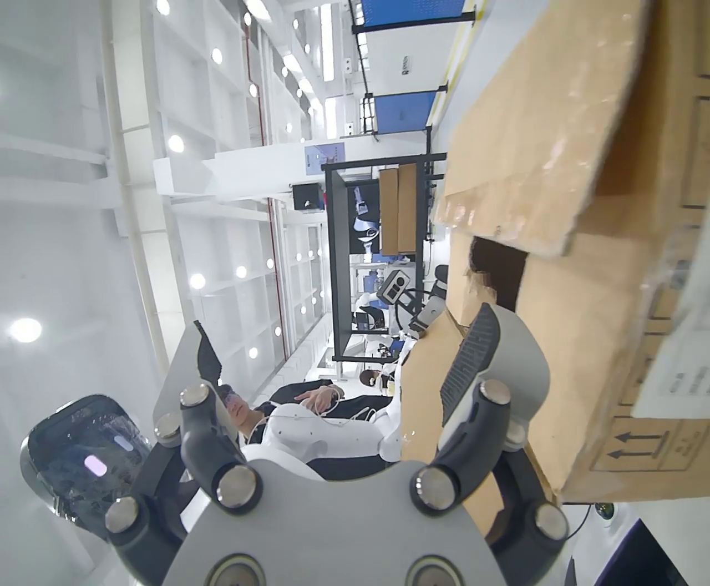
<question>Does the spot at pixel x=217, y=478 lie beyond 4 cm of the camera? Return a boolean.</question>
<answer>true</answer>
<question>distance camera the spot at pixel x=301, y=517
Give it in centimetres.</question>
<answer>around 6.0 cm</answer>
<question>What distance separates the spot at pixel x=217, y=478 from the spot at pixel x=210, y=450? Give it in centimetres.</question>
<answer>around 0.7 cm</answer>
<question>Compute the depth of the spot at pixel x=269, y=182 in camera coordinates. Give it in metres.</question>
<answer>around 3.891 m</answer>
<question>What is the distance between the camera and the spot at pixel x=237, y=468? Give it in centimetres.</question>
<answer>around 6.1 cm</answer>
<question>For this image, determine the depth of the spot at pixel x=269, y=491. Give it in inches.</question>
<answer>around 2.5 in</answer>
